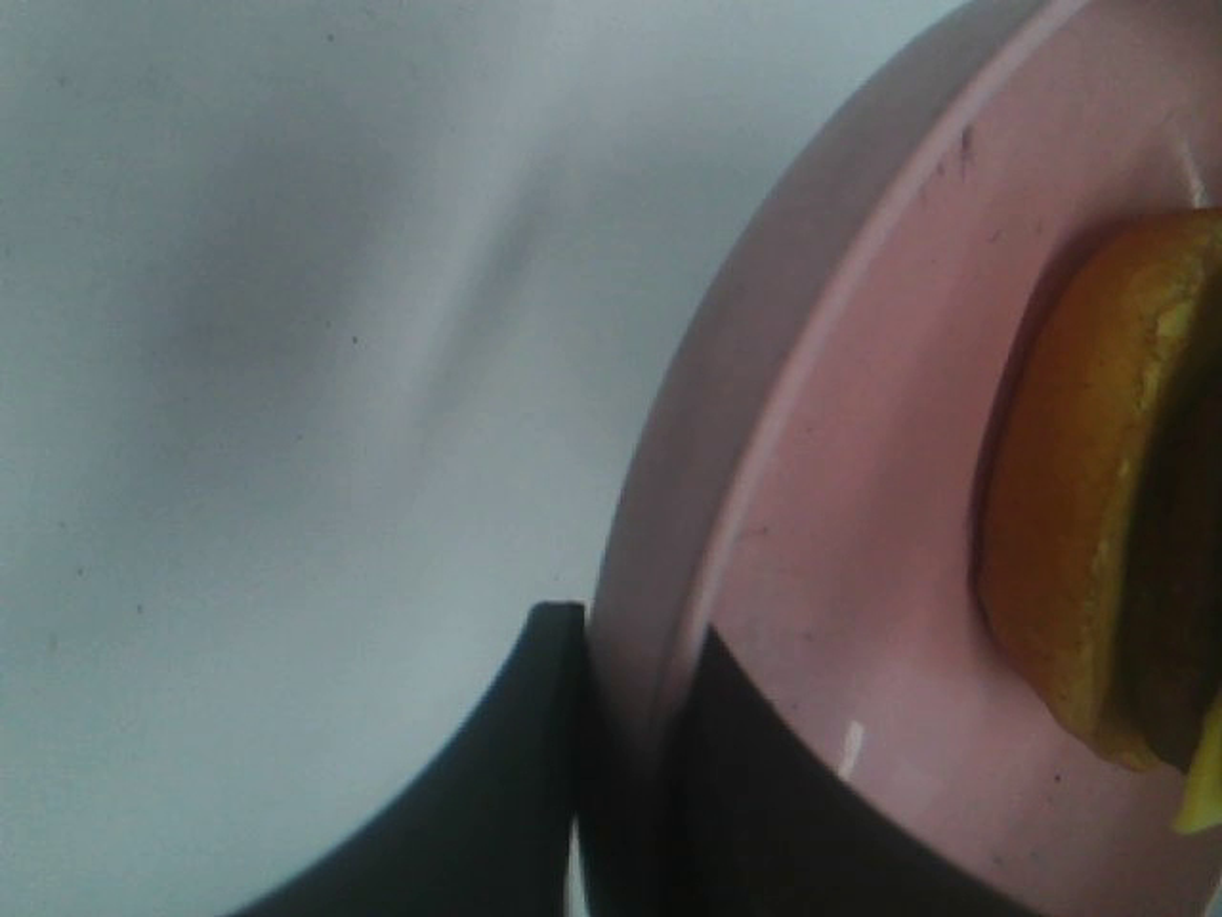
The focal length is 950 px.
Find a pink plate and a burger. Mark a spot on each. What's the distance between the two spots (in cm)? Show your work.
Pink plate: pixel (802, 554), depth ≈ 13.1 cm
Burger: pixel (1089, 518), depth ≈ 13.9 cm
Offset across the image ≈ 4.3 cm
Depth offset = 13.9 − 13.1 = 0.8 cm
Total distance = √(offset across the image² + depth offset²) = √(4.3² + 0.8²) = 4.4 cm
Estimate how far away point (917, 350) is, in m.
0.134
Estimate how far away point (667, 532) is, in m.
0.088
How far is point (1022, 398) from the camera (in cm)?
14.9
